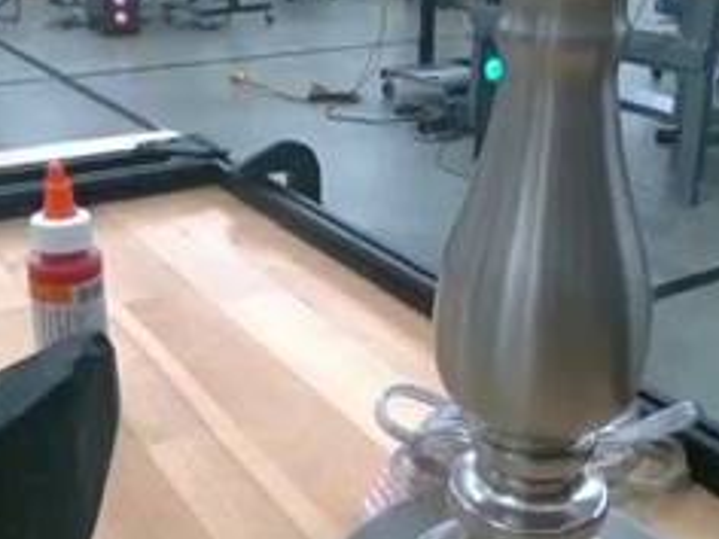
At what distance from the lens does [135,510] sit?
0.417 m

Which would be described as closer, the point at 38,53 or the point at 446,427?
the point at 446,427

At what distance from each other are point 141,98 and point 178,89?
20.8 centimetres

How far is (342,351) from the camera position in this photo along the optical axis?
1.813ft

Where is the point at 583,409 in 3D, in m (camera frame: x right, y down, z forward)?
(0.060, 0.038, 0.268)

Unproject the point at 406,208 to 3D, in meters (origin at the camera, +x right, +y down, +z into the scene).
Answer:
(0.140, -0.182, 2.947)

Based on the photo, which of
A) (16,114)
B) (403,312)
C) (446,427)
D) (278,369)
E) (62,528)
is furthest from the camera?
(16,114)

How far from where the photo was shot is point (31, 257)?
46.0cm

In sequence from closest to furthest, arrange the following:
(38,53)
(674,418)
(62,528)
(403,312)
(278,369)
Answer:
(62,528), (674,418), (278,369), (403,312), (38,53)

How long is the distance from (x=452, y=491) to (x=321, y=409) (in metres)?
0.191

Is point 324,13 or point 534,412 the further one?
point 324,13

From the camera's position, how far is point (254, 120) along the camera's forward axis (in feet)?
12.599

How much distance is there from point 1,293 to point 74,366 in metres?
0.558

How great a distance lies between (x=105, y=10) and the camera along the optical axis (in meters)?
4.886

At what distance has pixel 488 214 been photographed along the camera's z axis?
261 millimetres

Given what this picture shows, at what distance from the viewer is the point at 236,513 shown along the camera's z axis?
0.416 meters

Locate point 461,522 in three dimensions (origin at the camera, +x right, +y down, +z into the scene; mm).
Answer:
(31, 77, 305)

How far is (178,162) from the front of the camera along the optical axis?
2.725 feet

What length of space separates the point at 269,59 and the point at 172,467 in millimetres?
4281

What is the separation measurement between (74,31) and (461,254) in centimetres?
492.4

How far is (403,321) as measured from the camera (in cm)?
59.1

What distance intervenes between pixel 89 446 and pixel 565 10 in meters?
0.169

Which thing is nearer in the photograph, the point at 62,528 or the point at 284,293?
the point at 62,528
